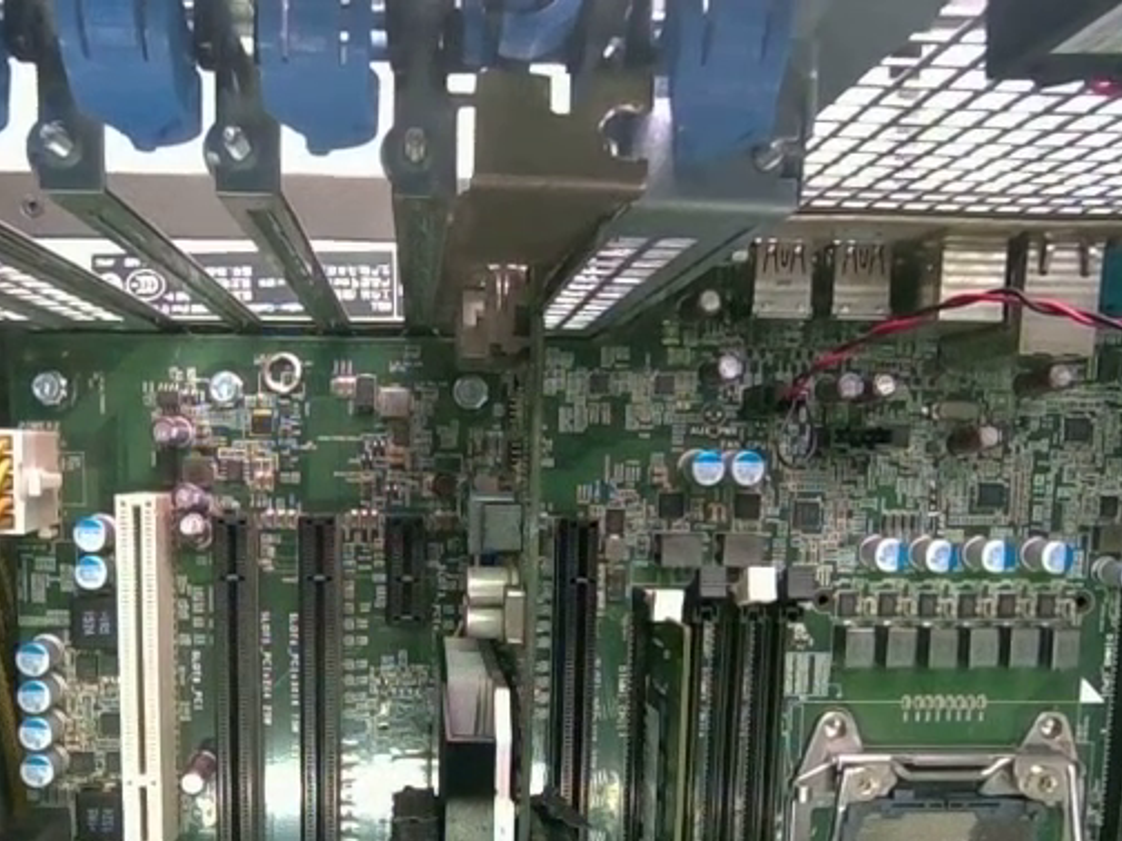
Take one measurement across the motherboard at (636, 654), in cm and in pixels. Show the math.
True size ≈ 27.4 cm
Opposite edges: (20, 626), (1114, 677)
Size in the image = √((1114 − 20)² + (677 − 626)²) = 1095 px
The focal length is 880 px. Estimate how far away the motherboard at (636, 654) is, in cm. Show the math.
Depth = focal length × true size ÷ size in the image = 880 × 27.4 ÷ 1095 = 22.0 cm
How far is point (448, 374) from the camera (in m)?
0.210
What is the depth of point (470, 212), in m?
0.109
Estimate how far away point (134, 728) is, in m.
0.205
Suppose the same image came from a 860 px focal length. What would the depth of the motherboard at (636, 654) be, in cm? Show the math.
Depth = focal length × true size ÷ size in the image = 860 × 27.4 ÷ 1095 = 21.5 cm
